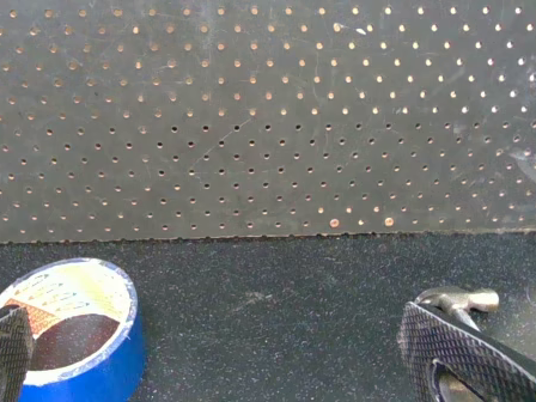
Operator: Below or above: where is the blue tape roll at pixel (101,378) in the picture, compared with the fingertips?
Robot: Below.
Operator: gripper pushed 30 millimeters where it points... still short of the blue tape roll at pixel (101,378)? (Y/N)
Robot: Y.
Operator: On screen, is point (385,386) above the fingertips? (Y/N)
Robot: N.
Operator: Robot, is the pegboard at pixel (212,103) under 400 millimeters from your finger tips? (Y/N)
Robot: Y.
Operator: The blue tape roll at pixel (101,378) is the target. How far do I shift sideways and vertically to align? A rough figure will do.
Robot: Left by 64 millimeters, down by 115 millimeters.
